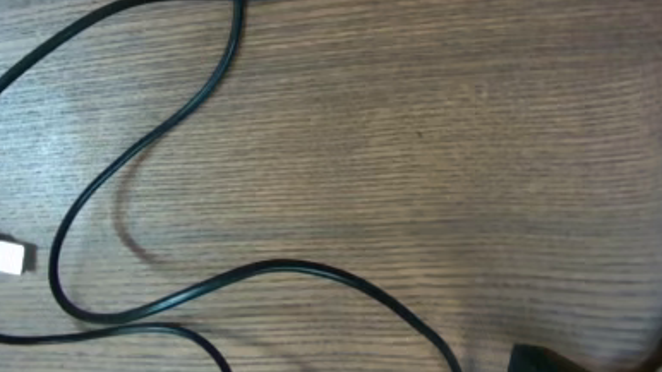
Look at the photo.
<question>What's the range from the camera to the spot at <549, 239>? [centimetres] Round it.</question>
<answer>20 centimetres</answer>
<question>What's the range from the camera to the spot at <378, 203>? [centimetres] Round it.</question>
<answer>21 centimetres</answer>
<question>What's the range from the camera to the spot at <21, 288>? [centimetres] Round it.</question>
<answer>22 centimetres</answer>
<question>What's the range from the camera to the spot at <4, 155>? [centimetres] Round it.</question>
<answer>22 centimetres</answer>
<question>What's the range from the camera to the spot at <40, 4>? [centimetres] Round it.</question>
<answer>21 centimetres</answer>
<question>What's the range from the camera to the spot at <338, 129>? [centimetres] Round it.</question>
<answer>21 centimetres</answer>
